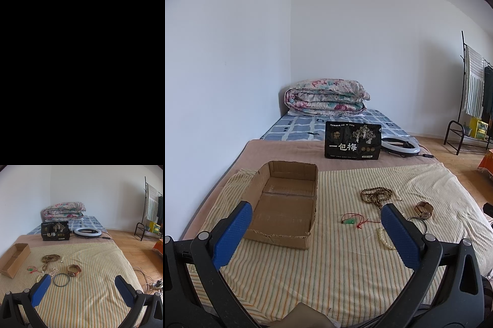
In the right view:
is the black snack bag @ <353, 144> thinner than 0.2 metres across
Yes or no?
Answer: Yes
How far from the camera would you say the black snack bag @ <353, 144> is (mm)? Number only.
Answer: 613
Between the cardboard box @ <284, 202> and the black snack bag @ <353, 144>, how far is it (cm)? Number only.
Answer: 35.9
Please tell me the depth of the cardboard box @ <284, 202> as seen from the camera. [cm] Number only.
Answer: 41.1
